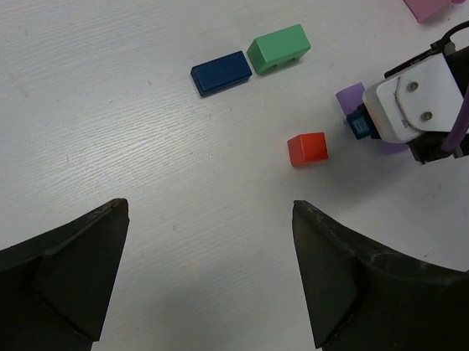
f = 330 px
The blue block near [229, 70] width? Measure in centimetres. 3.2
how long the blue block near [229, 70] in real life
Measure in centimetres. 6.2
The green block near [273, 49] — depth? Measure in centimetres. 34.6
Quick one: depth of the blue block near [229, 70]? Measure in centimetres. 34.9
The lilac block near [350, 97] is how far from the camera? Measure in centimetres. 37.6
